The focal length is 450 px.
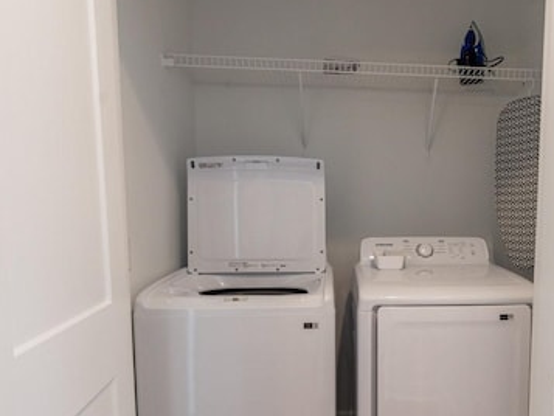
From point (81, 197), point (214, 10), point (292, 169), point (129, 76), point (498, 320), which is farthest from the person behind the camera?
point (214, 10)

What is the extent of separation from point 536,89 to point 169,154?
171 cm

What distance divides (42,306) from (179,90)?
151cm

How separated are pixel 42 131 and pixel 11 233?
0.66 ft

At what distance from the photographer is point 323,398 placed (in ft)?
4.86

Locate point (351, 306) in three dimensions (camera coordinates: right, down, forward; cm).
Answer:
(37, 48, 216)

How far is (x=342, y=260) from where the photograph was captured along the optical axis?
2.34 m

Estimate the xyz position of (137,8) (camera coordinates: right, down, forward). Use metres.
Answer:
(-0.47, -0.69, 1.80)

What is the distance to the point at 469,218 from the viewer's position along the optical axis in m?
2.28

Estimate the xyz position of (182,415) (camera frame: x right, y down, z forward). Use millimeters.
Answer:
(-305, 690, 1526)

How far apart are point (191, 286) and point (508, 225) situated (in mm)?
1385

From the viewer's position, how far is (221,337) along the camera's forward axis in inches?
59.4

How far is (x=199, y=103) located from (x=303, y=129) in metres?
0.53

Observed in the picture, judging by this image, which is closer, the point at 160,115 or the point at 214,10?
the point at 160,115

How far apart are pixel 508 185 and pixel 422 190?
1.52 feet

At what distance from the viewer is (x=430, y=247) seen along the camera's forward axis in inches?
78.2

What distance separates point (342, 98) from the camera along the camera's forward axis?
2.34 meters

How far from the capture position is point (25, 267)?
82 centimetres

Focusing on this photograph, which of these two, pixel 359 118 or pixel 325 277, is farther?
pixel 359 118

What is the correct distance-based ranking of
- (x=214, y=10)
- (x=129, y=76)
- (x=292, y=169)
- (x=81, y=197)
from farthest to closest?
(x=214, y=10) > (x=292, y=169) > (x=129, y=76) > (x=81, y=197)

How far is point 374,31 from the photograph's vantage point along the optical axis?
2.33 meters

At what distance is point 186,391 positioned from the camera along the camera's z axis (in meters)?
1.52

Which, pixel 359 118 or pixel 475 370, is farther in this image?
pixel 359 118
